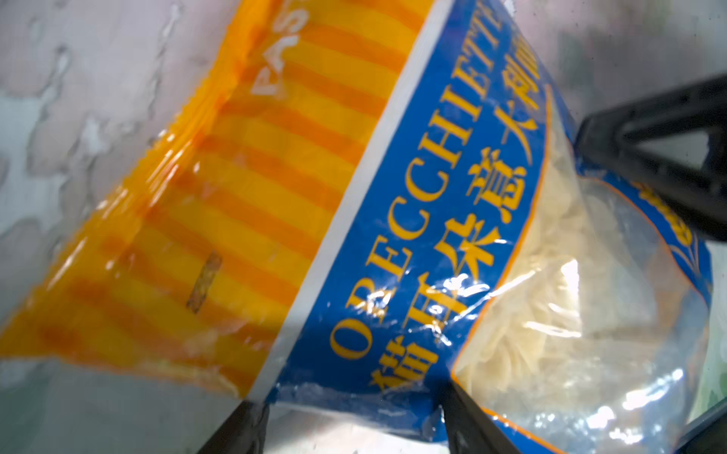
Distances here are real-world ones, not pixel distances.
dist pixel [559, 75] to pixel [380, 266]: 19.0 centimeters
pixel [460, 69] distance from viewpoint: 7.2 centimeters
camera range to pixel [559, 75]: 16.4 centimeters
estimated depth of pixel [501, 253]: 7.9 centimeters
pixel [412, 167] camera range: 7.0 centimeters
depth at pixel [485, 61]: 7.7 centimeters
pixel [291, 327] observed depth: 7.0 centimeters
